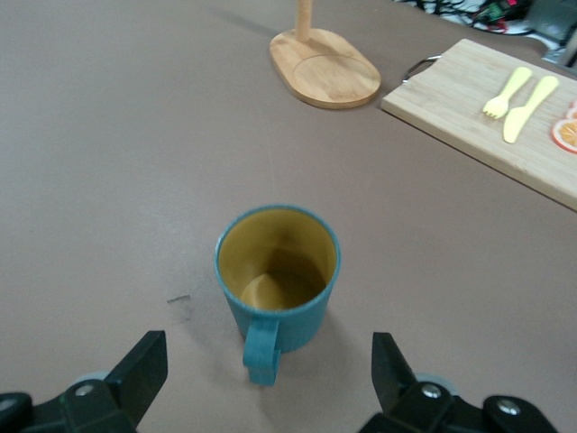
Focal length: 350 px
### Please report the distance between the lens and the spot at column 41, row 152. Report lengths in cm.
roughly 42.1 cm

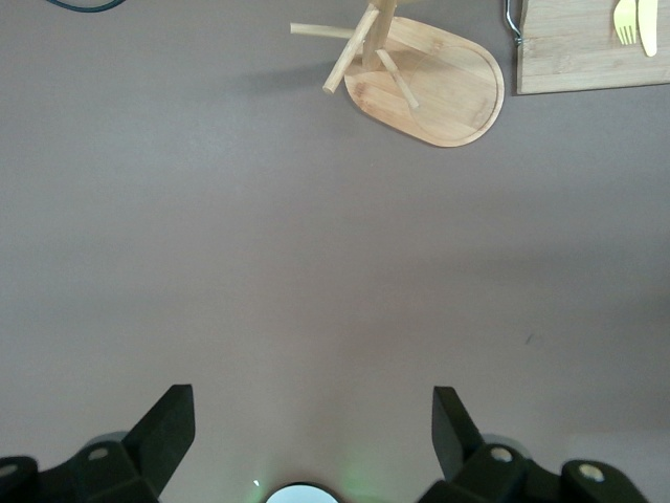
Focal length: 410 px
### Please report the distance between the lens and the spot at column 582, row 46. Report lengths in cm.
roughly 51.4 cm

